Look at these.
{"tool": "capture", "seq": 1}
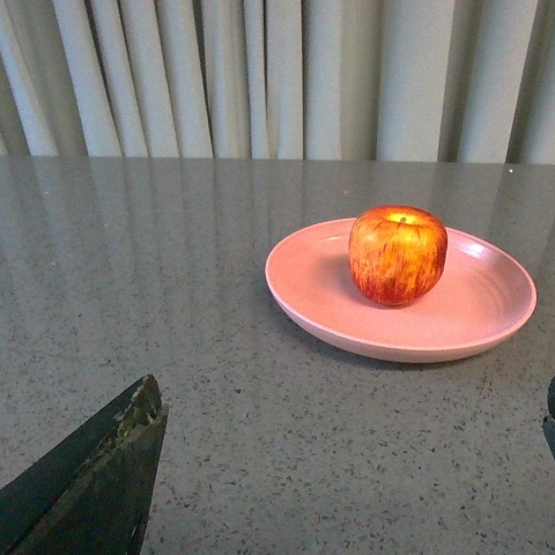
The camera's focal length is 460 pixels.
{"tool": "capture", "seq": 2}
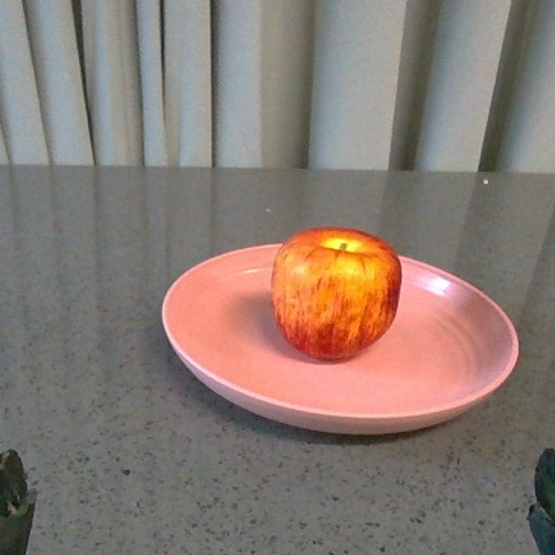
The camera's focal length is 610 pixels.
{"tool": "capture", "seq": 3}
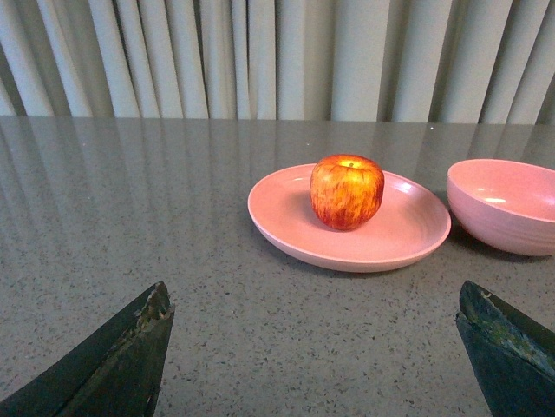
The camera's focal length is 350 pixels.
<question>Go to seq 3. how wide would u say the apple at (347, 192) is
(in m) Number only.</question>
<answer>0.066</answer>
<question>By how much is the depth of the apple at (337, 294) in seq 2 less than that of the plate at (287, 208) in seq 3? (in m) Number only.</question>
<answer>0.067</answer>
